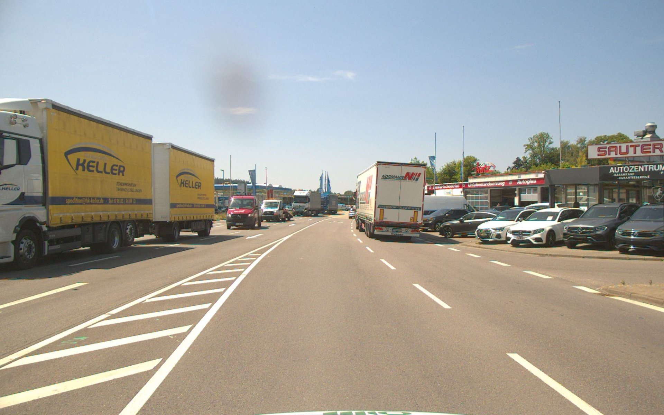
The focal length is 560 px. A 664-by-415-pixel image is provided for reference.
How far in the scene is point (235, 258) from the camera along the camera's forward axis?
17179 mm

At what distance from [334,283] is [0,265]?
7266 mm

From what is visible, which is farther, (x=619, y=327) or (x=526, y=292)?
(x=526, y=292)

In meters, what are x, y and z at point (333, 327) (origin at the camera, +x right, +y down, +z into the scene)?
(-0.06, 1.58, 7.50)

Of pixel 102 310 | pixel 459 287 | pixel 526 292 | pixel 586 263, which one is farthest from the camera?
pixel 586 263

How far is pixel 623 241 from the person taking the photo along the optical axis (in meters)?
20.1

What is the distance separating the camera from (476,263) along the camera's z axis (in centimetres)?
1743

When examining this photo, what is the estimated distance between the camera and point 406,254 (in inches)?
798

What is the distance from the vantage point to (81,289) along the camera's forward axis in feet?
34.7

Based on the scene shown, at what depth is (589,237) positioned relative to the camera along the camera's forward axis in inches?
859

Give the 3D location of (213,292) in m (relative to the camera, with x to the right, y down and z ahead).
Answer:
(-2.30, 1.56, 10.34)

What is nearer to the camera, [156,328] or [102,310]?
[156,328]

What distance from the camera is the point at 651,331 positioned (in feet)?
24.6

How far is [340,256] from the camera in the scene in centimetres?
1886

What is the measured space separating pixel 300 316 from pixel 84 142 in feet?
35.3

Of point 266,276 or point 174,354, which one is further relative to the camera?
point 266,276

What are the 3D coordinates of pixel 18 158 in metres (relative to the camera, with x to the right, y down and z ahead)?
(-7.07, -0.96, 12.37)

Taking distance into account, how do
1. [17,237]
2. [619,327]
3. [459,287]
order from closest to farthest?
[619,327], [459,287], [17,237]

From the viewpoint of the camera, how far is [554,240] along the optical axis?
23.3 meters

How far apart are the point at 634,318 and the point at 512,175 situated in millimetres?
70926

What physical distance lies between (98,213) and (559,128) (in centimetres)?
5317

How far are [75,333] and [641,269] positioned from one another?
45.9ft

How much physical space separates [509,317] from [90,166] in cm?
1277
